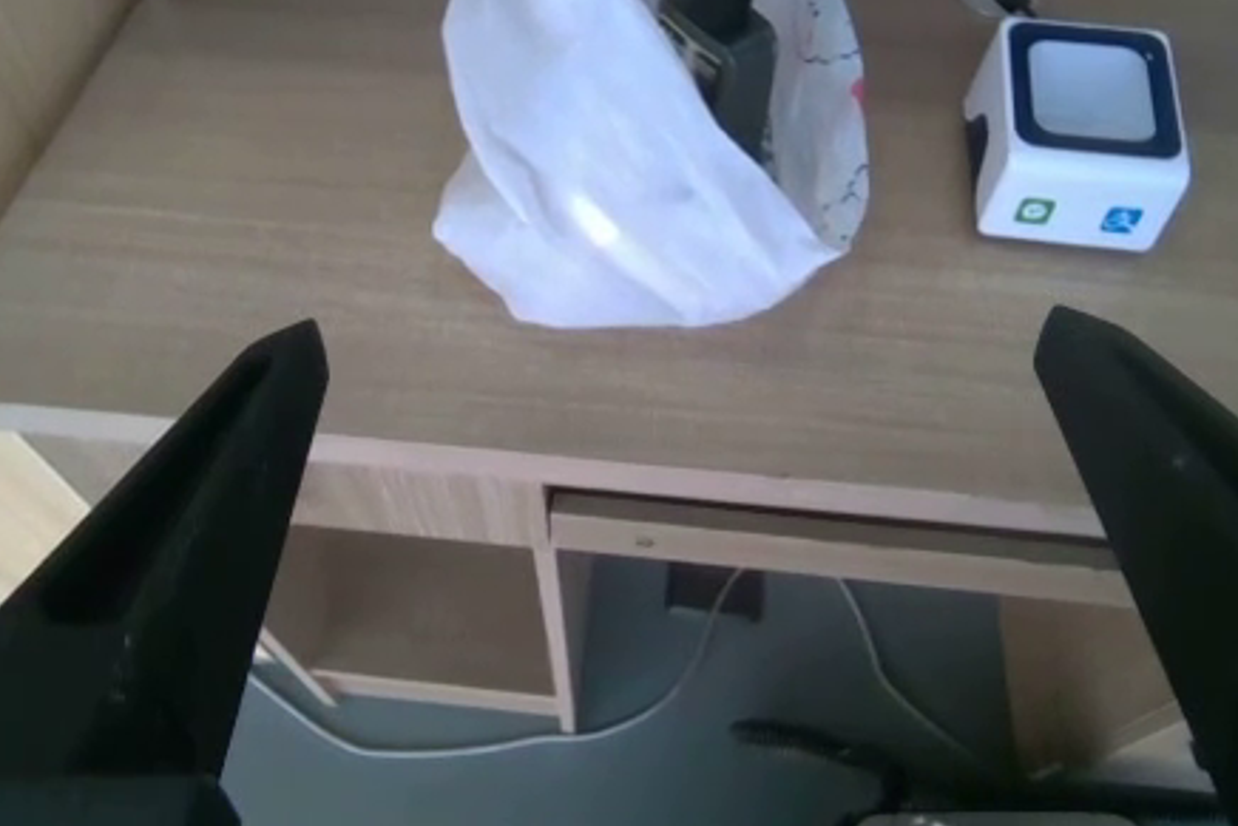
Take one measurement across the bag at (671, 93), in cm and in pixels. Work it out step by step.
Actual size ≈ 21.1 cm
Edges: (455, 93), (858, 93)
Size in pixels = 858 - 455 = 403 px
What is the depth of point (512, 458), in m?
0.437
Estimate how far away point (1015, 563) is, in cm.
49.7
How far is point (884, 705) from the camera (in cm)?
104.2
